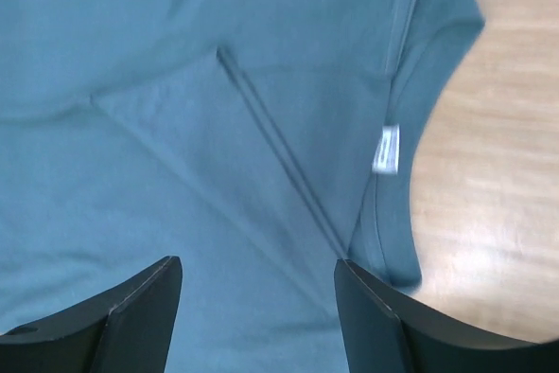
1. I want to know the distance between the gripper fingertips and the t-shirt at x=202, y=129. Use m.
0.158 meters
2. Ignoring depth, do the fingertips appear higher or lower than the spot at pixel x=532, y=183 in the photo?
Lower
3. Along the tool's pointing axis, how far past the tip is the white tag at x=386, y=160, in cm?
10.0 centimeters
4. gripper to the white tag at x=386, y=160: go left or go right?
Right
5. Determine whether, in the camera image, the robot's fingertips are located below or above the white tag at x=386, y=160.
Below
